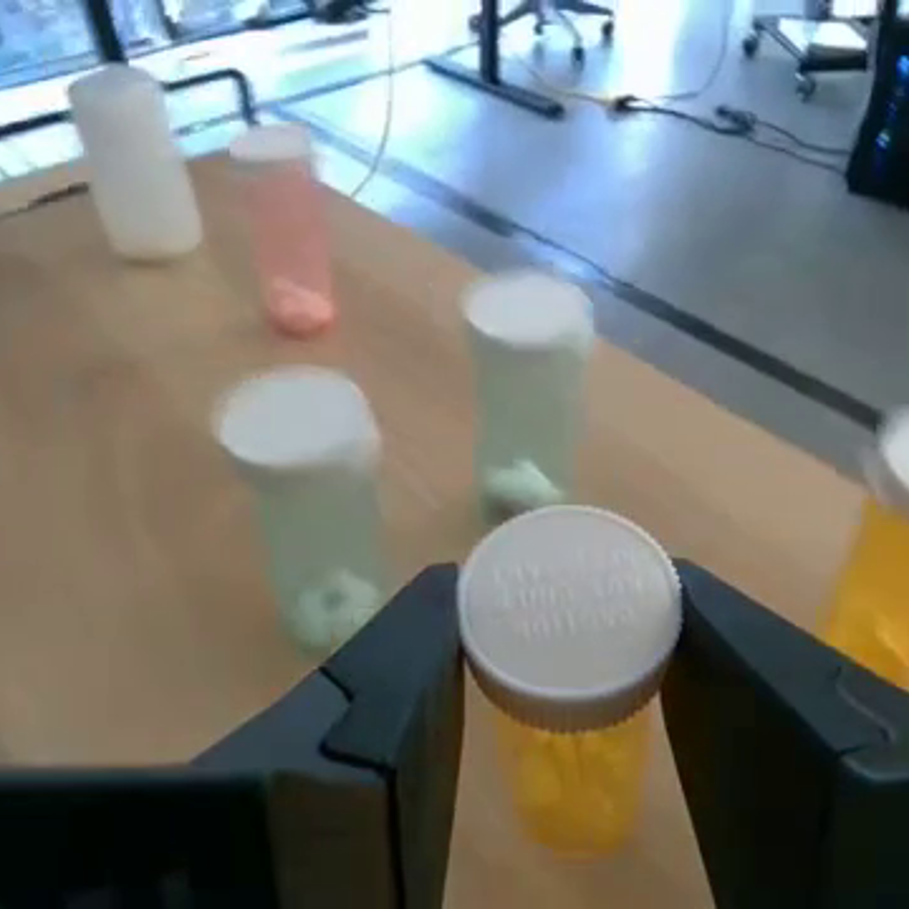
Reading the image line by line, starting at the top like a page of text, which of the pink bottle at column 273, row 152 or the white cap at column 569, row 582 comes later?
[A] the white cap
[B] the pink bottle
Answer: [A] the white cap
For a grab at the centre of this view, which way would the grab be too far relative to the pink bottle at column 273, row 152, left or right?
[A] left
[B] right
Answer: [B] right
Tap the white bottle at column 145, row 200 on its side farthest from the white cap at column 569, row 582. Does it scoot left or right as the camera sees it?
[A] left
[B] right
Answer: [B] right
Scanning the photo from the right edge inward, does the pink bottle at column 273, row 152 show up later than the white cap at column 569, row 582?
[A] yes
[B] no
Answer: [A] yes
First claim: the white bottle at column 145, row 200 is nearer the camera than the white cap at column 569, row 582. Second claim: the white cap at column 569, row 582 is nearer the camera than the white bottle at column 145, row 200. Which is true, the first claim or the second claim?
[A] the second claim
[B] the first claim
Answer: [A] the second claim
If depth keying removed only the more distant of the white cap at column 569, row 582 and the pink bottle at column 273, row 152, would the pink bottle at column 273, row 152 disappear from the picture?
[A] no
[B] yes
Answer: [B] yes
